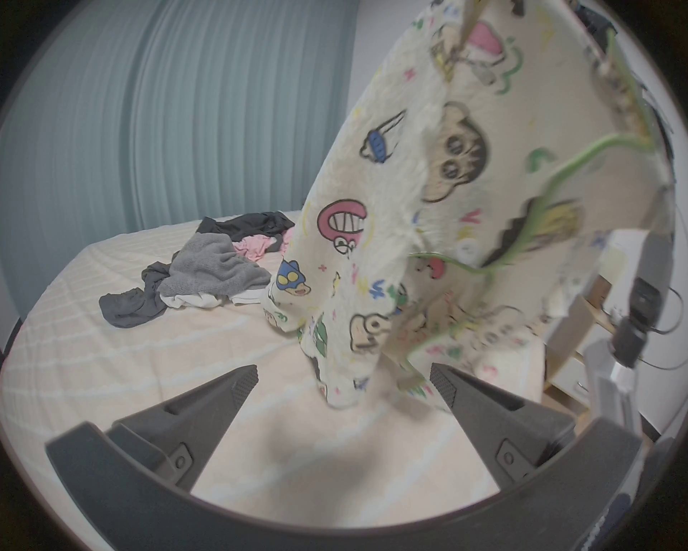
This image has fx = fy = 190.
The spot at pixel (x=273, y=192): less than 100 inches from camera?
yes
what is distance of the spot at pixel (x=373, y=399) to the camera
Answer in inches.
7.9 inches
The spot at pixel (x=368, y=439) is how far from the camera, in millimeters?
156 millimeters
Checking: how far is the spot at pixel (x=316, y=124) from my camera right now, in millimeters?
1345 millimeters
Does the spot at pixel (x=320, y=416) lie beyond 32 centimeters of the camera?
no
